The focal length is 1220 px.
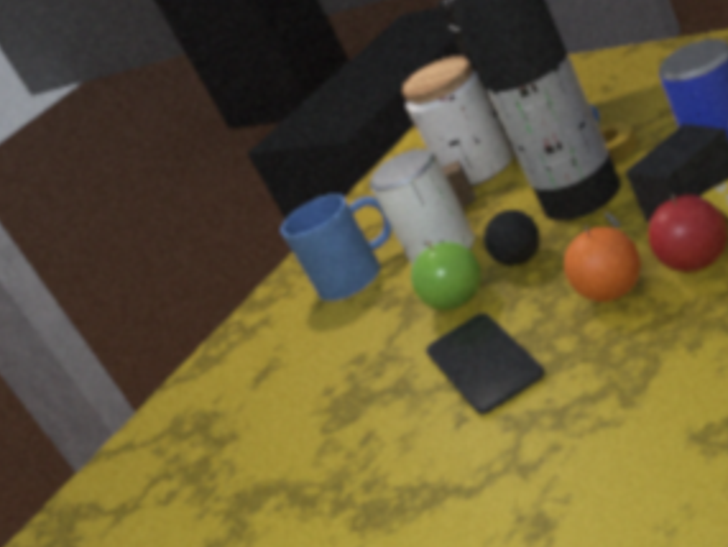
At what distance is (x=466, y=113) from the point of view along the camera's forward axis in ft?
4.452

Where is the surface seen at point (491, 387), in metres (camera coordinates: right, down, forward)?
(0.111, 0.096, 1.039)

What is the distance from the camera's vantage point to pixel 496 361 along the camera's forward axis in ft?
3.502

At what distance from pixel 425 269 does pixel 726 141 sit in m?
0.310

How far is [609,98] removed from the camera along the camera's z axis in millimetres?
1435

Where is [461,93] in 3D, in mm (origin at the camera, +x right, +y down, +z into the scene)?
(110, -201, 1349)

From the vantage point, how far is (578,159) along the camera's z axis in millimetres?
1197

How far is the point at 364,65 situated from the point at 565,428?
172.5cm

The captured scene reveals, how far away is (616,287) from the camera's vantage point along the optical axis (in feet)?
3.435

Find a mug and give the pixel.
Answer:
[335, 246]

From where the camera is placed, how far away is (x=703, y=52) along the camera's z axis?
1.150 metres

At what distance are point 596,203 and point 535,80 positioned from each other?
14.9cm

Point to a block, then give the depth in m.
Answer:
[683,167], 1.096 m

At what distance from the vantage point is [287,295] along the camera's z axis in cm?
139.2

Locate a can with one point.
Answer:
(420, 203)

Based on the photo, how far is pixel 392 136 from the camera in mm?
2341
